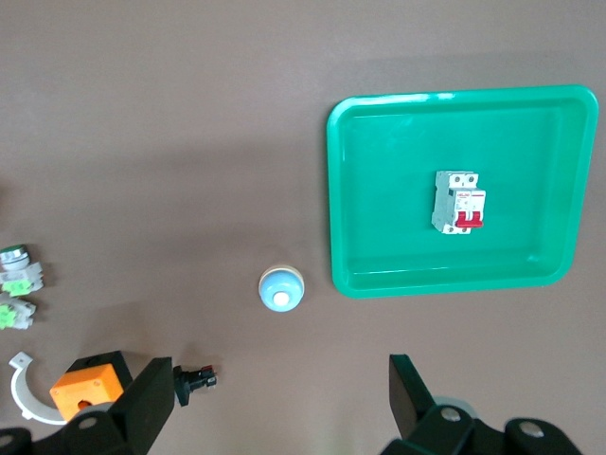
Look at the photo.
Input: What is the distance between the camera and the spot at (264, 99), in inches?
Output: about 17.9 inches
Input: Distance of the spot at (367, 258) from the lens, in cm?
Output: about 52.3 centimetres
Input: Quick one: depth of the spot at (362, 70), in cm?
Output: about 45.0 centimetres
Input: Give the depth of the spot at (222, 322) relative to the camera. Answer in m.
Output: about 0.546 metres
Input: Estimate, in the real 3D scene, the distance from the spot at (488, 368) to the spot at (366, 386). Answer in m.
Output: about 0.197 metres
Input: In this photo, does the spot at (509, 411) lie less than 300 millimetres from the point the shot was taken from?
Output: no
